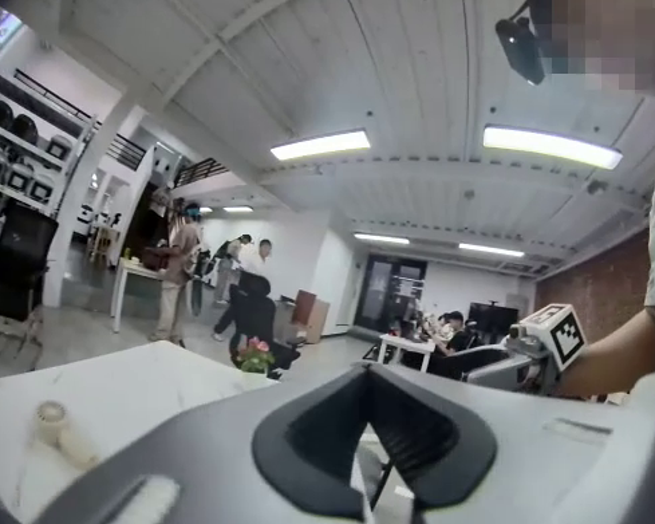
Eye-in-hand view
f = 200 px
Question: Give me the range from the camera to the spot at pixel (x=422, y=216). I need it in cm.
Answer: Roughly 347.5 centimeters

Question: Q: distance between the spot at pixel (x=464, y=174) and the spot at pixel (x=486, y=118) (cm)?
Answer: Roughly 68.2 centimeters

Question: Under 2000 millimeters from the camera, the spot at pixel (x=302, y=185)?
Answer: No

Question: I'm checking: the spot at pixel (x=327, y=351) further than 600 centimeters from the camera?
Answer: No

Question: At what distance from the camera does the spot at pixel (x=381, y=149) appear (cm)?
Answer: Roughly 222.4 centimeters

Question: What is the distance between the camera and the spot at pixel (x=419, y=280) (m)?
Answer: Roughly 4.333 meters

